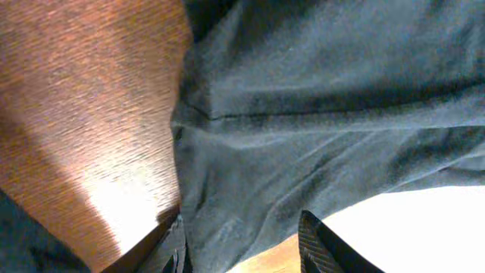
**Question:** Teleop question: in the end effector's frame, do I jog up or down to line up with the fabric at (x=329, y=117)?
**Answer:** Up.

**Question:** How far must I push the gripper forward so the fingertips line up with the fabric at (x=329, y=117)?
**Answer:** 5.5 centimetres.

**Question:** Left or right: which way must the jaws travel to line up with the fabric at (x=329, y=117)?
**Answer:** Right.

